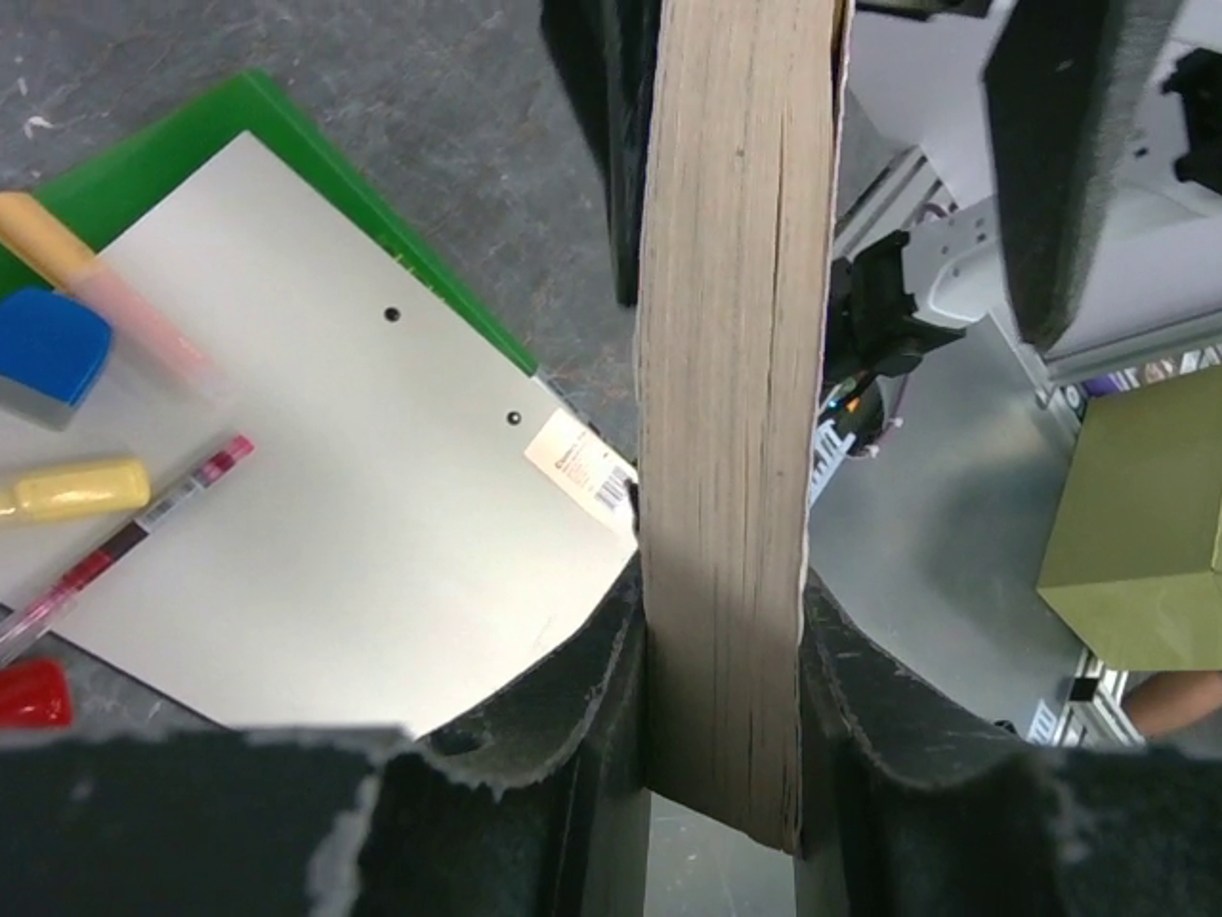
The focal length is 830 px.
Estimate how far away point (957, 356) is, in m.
0.830
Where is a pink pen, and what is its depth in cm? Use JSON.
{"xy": [25, 625], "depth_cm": 34.3}
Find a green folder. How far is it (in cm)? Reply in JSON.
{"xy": [98, 199], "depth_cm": 39.3}
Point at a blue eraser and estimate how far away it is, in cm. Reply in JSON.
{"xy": [31, 358], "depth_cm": 34.4}
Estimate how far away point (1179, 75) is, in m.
0.398
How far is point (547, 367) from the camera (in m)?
0.535
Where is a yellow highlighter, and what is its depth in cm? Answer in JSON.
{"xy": [20, 220], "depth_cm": 34.9}
